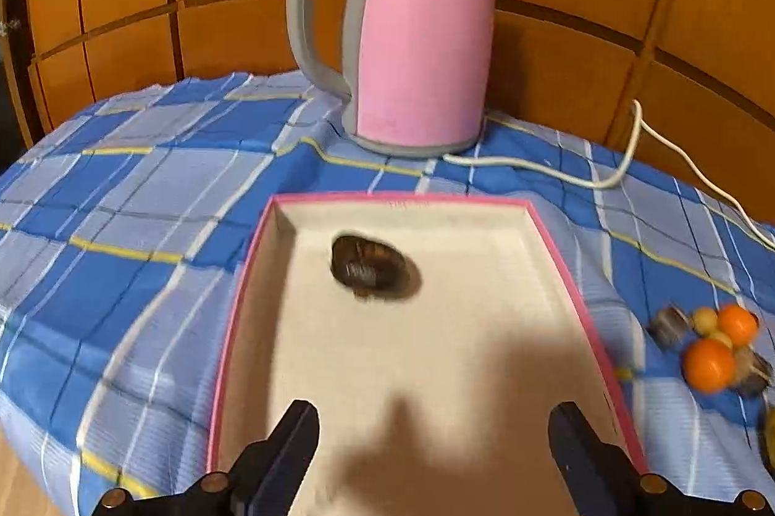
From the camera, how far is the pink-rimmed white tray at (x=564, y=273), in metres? 0.226
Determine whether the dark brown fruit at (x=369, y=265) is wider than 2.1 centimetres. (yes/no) yes
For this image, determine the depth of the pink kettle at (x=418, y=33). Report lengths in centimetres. 25.0
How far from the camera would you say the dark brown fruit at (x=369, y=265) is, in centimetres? 20.4
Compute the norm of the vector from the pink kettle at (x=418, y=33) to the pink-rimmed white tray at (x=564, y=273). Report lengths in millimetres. 221
